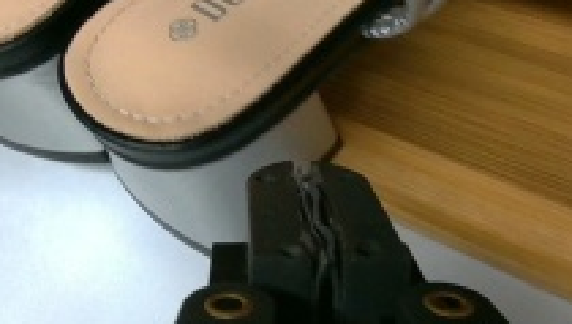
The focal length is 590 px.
Query: From the camera, how far is point (x=527, y=104)? [mm]
Result: About 172 mm.
Query: Need depth of point (x=91, y=167) from the camera. [mm]
Result: About 192 mm.
Query: Is point (x=85, y=300) further back in the scene than point (x=88, y=110)?
Result: Yep.
Query: Let me know the depth of point (x=123, y=1). [mm]
Result: About 139 mm.
Query: Say the depth of point (x=156, y=102). [mm]
Result: About 122 mm.
Query: Estimate the camera's range to point (x=328, y=268). [mm]
Result: About 80 mm.
Query: How far is it from point (x=156, y=102) over to point (x=91, y=167)? [mm]
Result: About 80 mm.
